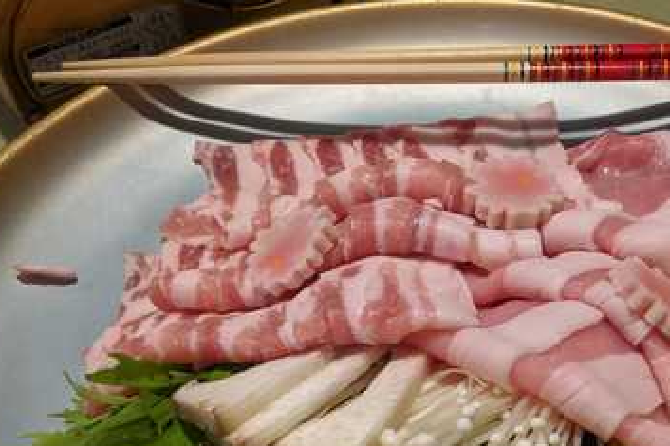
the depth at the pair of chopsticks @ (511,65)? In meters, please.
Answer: The camera is 0.331 m from the pair of chopsticks @ (511,65).
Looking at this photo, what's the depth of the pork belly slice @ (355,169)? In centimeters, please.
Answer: Depth: 30.8 cm.
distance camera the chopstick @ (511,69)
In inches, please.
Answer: Its depth is about 13.0 in.
